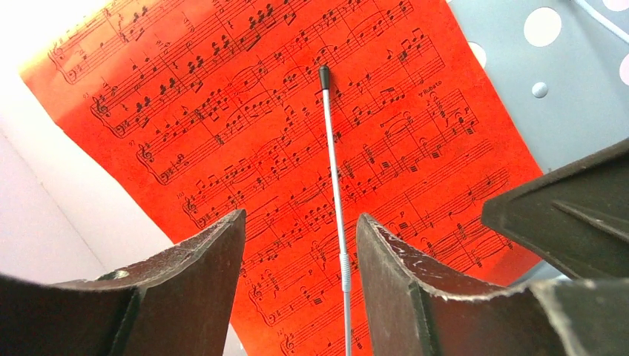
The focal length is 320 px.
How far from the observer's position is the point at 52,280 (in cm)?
53.1

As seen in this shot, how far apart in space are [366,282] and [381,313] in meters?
0.026

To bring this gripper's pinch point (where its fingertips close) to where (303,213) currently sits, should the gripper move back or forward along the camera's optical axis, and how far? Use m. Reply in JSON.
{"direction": "forward", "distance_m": 0.053}

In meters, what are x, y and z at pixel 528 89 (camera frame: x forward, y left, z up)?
(0.178, -0.121, 0.051)

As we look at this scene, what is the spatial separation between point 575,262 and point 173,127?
7.92 inches

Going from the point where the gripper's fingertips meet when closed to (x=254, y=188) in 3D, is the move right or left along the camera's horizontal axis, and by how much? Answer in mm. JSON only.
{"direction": "left", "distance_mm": 31}

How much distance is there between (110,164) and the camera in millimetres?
191

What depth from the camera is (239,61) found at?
17.9cm

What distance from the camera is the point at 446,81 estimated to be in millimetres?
181

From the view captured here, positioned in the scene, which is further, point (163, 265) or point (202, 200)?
point (202, 200)

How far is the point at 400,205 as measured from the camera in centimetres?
19.6

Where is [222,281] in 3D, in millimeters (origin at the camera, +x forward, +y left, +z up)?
(111, 32, -35)

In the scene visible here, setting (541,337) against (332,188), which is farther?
(332,188)

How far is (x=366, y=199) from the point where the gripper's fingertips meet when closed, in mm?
61

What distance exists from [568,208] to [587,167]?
0.052 feet

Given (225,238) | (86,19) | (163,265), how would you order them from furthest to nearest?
(86,19)
(225,238)
(163,265)

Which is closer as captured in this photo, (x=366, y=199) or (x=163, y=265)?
(x=163, y=265)

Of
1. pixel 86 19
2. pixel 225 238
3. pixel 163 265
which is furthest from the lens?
pixel 86 19

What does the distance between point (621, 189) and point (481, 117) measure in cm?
8.9

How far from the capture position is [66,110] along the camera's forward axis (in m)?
0.182

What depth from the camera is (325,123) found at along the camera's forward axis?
0.187 m

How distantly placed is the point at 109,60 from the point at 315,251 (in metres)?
0.163

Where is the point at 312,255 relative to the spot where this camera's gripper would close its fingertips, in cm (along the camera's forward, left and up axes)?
(5.7, -0.5, -3.1)

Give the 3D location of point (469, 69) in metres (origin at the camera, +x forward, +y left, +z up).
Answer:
(0.179, -0.088, 0.062)

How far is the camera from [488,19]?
0.565 ft

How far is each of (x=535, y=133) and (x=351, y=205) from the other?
11.3 cm

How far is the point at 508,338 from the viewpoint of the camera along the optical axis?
0.040 meters
